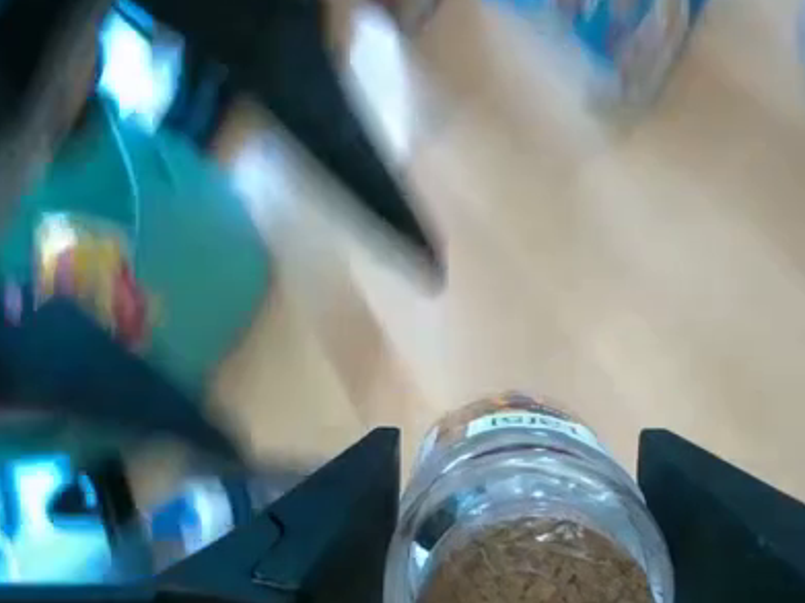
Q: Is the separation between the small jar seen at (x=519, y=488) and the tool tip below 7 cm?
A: Yes.
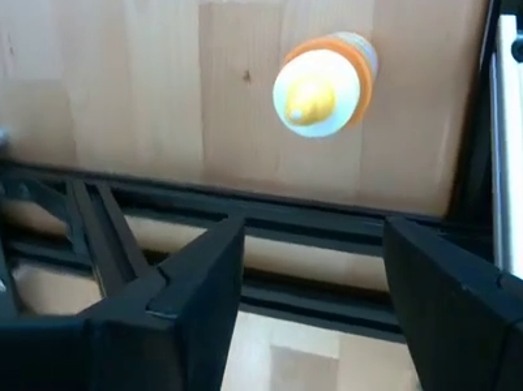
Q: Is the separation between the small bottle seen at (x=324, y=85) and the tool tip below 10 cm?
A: Yes.
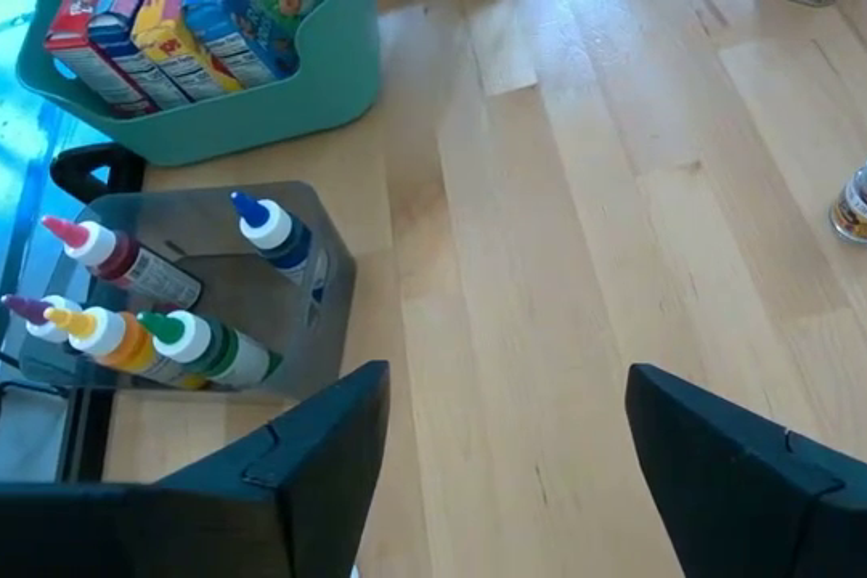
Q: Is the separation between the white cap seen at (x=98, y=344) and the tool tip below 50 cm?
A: Yes.
